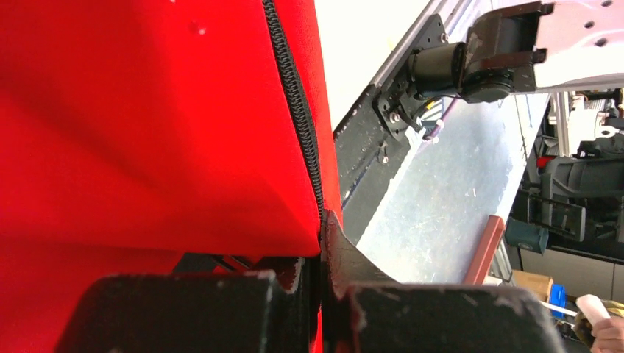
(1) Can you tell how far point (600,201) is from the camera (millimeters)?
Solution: Approx. 3277 mm
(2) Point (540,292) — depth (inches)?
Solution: Approx. 116.8 in
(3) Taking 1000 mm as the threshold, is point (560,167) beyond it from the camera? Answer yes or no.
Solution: Yes
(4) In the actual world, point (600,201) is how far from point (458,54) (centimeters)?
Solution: Approx. 405.6 cm
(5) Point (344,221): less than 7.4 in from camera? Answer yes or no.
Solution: No
